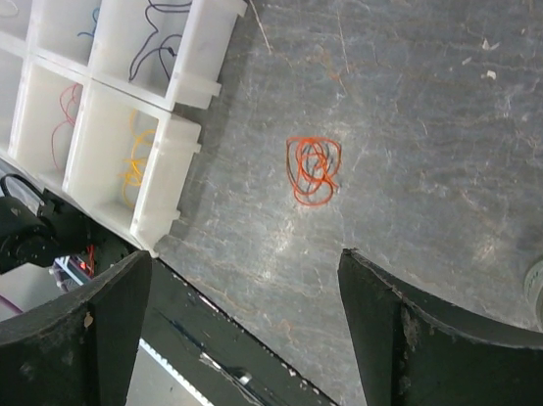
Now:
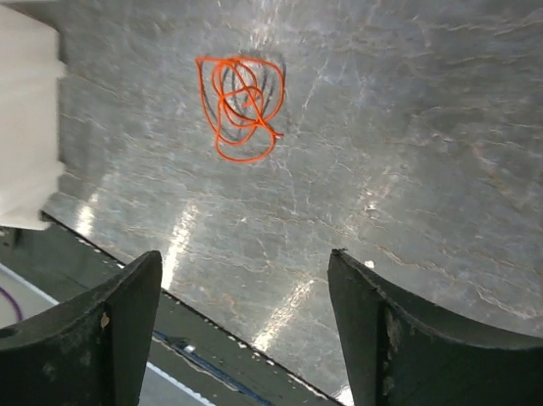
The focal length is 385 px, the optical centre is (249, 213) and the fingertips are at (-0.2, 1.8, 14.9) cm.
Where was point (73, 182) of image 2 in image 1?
[181, 227]
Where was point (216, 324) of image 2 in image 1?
[272, 351]
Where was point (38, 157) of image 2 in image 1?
[168, 202]
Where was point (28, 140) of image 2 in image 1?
[168, 187]
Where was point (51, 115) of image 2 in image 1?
[183, 176]
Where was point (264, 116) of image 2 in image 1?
[327, 175]
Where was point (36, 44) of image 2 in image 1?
[190, 130]
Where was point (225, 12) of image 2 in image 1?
[307, 116]
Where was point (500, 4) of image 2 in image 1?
[463, 111]
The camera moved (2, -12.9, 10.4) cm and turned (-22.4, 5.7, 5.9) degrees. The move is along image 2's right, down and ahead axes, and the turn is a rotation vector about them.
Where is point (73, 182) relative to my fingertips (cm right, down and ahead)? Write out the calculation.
Match in image 1: (181, 227)
Lens distortion: small
Corrected for the turn = (181, 227) rotated by (22.4, -5.7, -5.9) degrees = (128, 79)
Disparity in y = 79 - 182 = -103 px
Pixels from centre = 79 - 213 = -134 px
Depth = (focal length × move down - pixels from centre × move ahead) / disparity = (385 × (-12.9) - (-134) × 10.4) / (-103) = (-4966.5 - (-1393.6)) / (-103) = -3572.9 / (-103) = 34.7 cm
Right of the camera ≈ -16.1 cm
Down from the camera ≈ -2.9 cm
From the fingertips = (right, down, depth) - fingertips = (-16.1, -2.9, 34.7) - (-0.2, 1.8, 14.9) = (-15.9, -4.7, 19.8) cm
Would closing now pinch that exact spot? no
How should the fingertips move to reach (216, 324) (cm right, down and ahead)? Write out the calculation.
Match in image 1: (272, 351)
Lens distortion: small
Corrected for the turn = (272, 351) rotated by (22.4, -5.7, -5.9) degrees = (239, 194)
Disparity in y = 194 - 324 = -130 px
Pixels from centre = 194 - 213 = -19 px
Depth = (focal length × move down - pixels from centre × move ahead) / disparity = (385 × (-12.9) - (-19) × 10.4) / (-130) = (-4966.5 - (-197.6)) / (-130) = -4768.9 / (-130) = 36.7 cm
Right of the camera = (x - centre x) × depth / focal length = (216 - 249) × 36.7 / 385 = -3.1 cm
Down from the camera = (y - centre y) × depth / focal length = (324 - 213) × 36.7 / 385 = 10.6 cm
From the fingertips = (right, down, depth) - fingertips = (-3.1, 10.6, 36.7) - (-0.2, 1.8, 14.9) = (-2.9, 8.8, 21.8) cm
Would closing now pinch that exact spot? no
